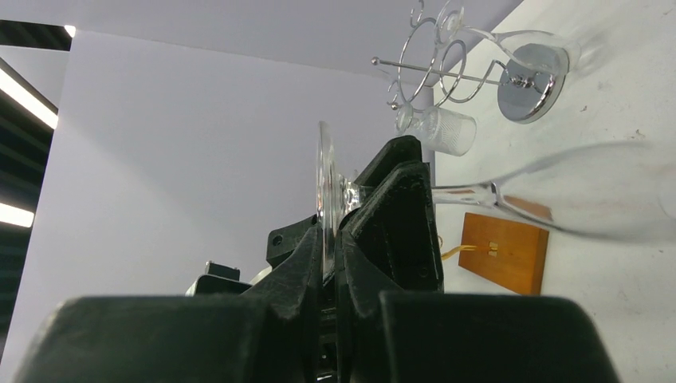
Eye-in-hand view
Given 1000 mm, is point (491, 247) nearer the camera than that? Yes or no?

Yes.

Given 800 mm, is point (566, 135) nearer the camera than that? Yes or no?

Yes.

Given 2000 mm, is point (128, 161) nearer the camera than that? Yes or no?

Yes.

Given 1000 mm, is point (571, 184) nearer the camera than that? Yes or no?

Yes.

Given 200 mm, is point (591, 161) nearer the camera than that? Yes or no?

No.

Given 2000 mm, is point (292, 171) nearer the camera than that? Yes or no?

Yes.

